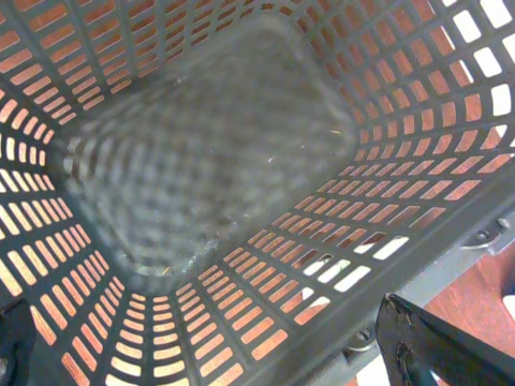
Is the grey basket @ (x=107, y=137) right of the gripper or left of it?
Hmm, left.
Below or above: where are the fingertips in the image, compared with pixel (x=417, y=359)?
In the image, the fingertips are above pixel (x=417, y=359).
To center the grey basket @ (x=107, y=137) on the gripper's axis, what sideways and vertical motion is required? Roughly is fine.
It's 12 cm to the left and 5 cm down.
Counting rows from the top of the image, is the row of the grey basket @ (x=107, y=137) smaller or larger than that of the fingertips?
The row number is smaller for the grey basket @ (x=107, y=137).
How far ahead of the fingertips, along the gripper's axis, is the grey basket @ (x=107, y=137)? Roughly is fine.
Around 33 cm to go.
